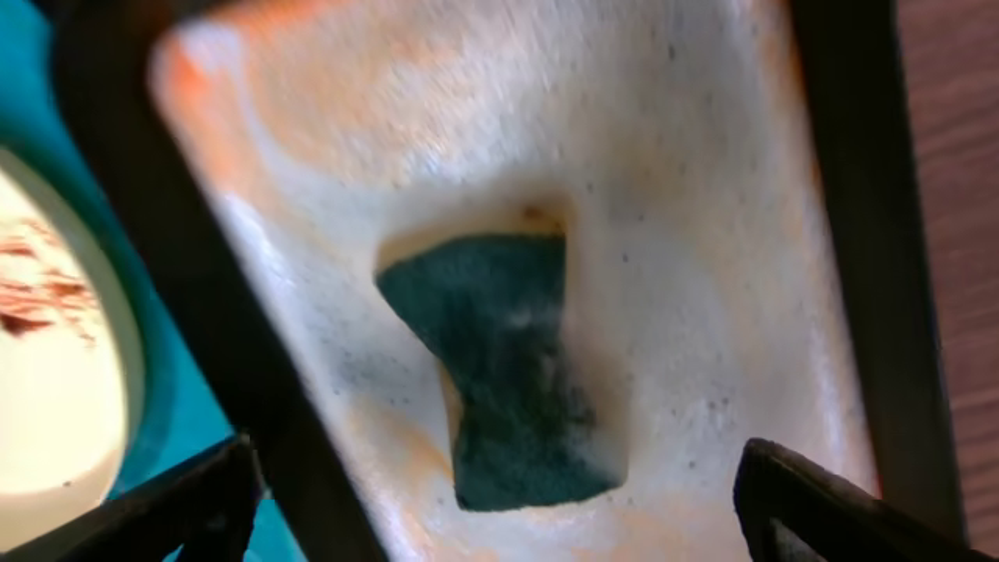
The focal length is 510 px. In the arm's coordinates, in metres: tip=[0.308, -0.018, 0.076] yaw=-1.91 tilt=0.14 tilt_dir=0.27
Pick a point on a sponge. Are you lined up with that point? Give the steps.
Sponge: at (508, 375)
Spot straight below the gripper: (510, 346)
Gap right in the picture ~ -0.001 m
Gap up in the picture ~ -0.010 m
Picture right, in the arm's axes = (cos(yaw), sin(yaw)) = (cos(-1.91), sin(-1.91)) = (-0.333, -0.943)
Picture up, in the arm's axes = (-sin(yaw), cos(yaw)) = (0.943, -0.333)
Move = gap right * picture right + gap up * picture up = -0.001 * (-0.333, -0.943) + (-0.010) * (0.943, -0.333) = (-0.009, 0.004) m
Target = tip + move = (0.308, -0.018) + (-0.009, 0.004) = (0.299, -0.014) m
Length of the move = sqrt((-0.009)**2 + 0.004**2) = 0.010 m
Lined up (within 0.02 m)? 0.010 < 0.02, so yes
